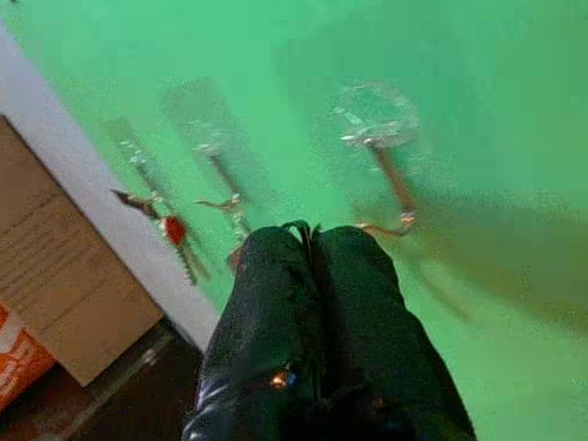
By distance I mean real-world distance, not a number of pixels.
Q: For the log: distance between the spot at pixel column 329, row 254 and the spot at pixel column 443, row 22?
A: roughly 46 mm
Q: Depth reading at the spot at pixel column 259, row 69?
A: I'd estimate 130 mm.
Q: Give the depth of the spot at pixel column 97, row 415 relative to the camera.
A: Roughly 685 mm from the viewpoint.
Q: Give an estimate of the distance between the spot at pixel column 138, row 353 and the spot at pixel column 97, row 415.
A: My estimate is 101 mm.
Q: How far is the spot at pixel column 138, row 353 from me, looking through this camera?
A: 728 mm from the camera.
